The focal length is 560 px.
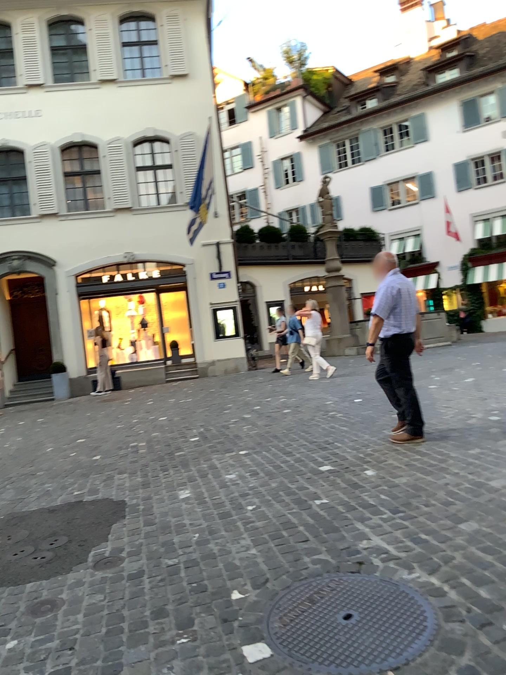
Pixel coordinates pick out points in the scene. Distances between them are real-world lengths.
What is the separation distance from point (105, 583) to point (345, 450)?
2446 millimetres

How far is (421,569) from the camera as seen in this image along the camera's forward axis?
2645 millimetres

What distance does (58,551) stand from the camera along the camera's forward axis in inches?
132

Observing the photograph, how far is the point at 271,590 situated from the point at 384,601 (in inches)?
20.4

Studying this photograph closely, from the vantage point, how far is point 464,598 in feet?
7.77

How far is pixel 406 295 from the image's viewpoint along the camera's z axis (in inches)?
184

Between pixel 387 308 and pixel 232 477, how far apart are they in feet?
6.15

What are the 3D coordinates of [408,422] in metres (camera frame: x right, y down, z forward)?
(1.31, 0.77, 4.69)

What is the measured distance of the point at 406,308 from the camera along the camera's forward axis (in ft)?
15.3

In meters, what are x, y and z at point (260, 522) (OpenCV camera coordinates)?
(0.06, 1.17, 3.42)

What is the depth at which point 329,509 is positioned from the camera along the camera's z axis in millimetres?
3506

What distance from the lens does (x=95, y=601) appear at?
270 centimetres

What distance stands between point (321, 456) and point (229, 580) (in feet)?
6.85

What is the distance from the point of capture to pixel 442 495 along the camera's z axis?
3.48 m

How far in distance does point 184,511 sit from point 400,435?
200 cm

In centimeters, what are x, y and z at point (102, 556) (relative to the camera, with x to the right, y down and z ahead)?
(-85, 129, 319)

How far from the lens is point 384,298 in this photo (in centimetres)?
466
